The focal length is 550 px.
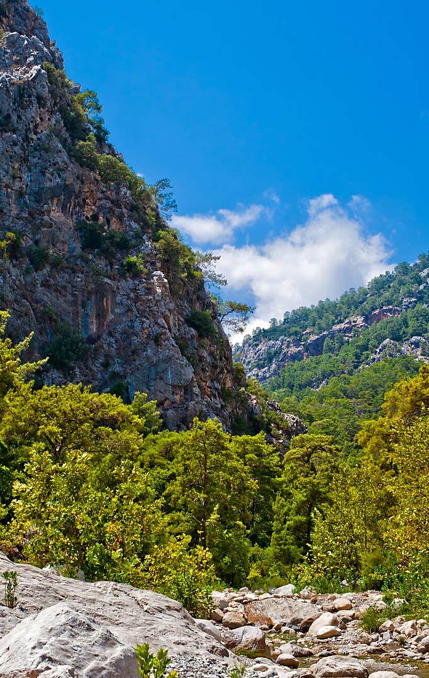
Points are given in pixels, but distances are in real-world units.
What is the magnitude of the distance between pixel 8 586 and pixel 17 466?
62.2 feet

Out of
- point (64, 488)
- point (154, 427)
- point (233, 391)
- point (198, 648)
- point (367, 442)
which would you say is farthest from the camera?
point (233, 391)

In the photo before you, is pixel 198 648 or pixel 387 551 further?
pixel 387 551

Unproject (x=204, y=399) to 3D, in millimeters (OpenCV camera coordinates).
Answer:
(-1303, 7424, 67257)

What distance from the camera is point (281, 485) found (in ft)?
145

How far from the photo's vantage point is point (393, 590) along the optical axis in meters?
23.1

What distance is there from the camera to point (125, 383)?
210 ft

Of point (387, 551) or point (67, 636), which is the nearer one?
point (67, 636)

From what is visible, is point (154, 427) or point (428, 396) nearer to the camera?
point (428, 396)

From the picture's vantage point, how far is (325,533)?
29706 millimetres

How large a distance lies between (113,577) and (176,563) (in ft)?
7.00

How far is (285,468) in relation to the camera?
145 feet

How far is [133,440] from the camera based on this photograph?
32.3m

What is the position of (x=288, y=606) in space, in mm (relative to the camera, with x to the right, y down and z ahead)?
(2987, 10817, 22362)

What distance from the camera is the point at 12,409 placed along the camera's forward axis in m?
29.7

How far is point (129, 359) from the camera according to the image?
6529 centimetres

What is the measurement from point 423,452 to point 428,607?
20.3 feet

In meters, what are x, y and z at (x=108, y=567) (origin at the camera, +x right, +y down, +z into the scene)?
(-3.02, 6.48, 15.53)

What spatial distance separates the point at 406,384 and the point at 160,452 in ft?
58.6

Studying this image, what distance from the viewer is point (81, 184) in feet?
241

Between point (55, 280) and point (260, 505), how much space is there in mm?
36189

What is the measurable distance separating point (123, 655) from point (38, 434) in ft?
76.4

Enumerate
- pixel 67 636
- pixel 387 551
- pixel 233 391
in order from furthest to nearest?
pixel 233 391 > pixel 387 551 > pixel 67 636
